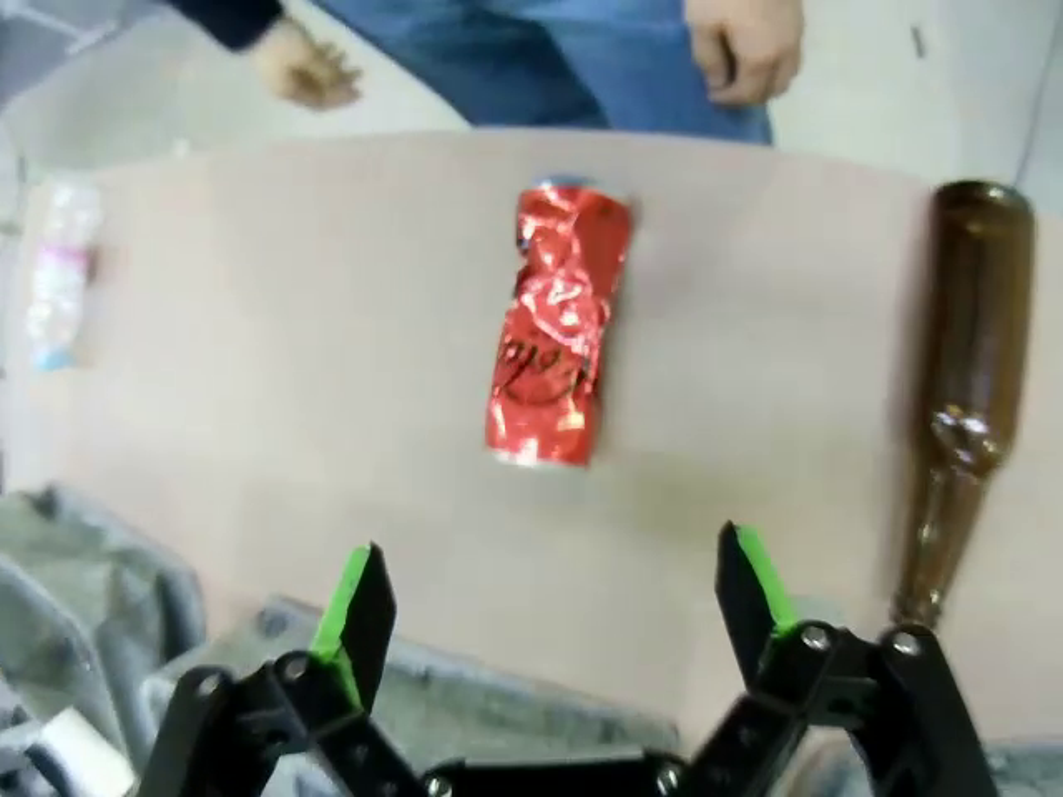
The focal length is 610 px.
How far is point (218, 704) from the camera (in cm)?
8.2
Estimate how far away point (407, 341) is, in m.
0.291
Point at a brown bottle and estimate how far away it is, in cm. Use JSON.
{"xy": [972, 332], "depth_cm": 17.4}
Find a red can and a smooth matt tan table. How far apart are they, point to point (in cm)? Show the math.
Red can: at (557, 326), depth ≈ 22.1 cm
Smooth matt tan table: at (251, 382), depth ≈ 33.1 cm
Gap in the image plane ≈ 17.1 cm
Depth gap = 33.1 - 22.1 = 11.0 cm
Total distance = sqrt(gap in the image plane^2 + depth gap^2) = sqrt(17.1^2 + 11.0^2) = 20.3 cm
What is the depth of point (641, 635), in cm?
24.3
